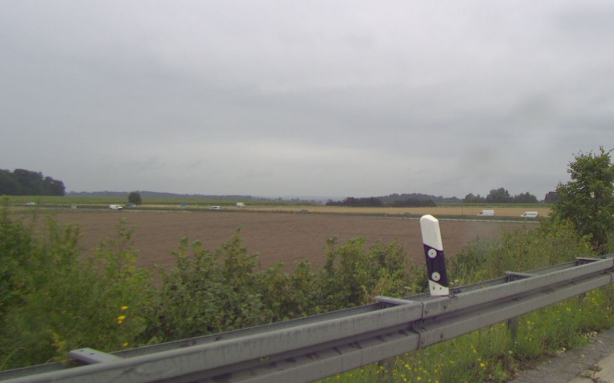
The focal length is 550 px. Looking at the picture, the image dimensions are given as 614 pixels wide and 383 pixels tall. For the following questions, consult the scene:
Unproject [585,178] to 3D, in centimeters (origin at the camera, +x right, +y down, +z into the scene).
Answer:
(1171, -54, 2206)

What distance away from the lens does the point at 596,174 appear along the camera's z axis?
21435 mm

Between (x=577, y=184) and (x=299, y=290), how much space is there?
17215 mm

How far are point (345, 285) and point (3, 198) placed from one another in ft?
18.8

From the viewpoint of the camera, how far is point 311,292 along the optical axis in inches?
395

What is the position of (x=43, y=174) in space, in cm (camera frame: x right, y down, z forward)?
(-250, -15, 569)

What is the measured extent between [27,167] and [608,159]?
2184 cm

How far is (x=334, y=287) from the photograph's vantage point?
1063 cm

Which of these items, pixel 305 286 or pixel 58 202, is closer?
pixel 58 202

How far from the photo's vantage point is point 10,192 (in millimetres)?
5503

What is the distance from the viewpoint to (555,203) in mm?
22152

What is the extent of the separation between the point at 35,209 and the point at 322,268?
583 centimetres

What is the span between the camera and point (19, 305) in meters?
5.34

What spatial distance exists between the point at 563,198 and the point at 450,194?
20696mm

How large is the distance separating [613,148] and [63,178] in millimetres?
21463

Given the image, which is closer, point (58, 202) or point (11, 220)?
point (11, 220)

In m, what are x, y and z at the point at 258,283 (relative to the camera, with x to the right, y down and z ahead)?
(-0.77, 1.47, 9.29)

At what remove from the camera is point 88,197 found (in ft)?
19.8

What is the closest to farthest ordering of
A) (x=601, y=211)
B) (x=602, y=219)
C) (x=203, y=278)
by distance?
(x=203, y=278), (x=601, y=211), (x=602, y=219)

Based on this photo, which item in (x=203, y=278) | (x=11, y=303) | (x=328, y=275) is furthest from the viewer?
(x=328, y=275)

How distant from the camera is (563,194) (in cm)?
2208

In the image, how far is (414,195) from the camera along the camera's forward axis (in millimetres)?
3860

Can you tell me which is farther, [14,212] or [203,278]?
[203,278]
